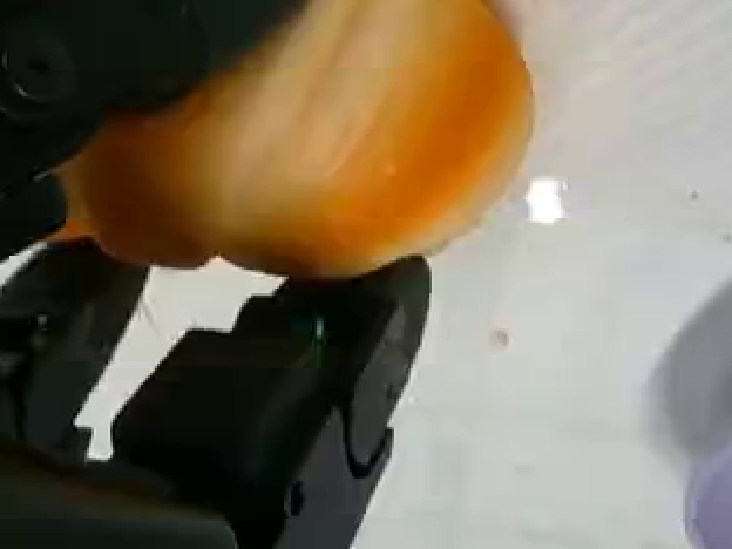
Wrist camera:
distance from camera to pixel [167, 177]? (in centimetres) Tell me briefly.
Pixel [167, 177] has a depth from the camera of 10.5 centimetres.
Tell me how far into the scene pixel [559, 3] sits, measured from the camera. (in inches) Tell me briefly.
Pixel [559, 3] sits 5.3 inches from the camera.
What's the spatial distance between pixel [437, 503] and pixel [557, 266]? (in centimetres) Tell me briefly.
The estimated distance from pixel [557, 266] to pixel [437, 503] is 13.3 centimetres.
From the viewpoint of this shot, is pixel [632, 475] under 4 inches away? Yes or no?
no
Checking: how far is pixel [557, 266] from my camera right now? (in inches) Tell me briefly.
Along the camera's viewing axis, pixel [557, 266] is 7.2 inches out.
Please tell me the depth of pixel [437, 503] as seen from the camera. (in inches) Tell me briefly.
The z-distance from the camera to pixel [437, 503] is 11.6 inches.
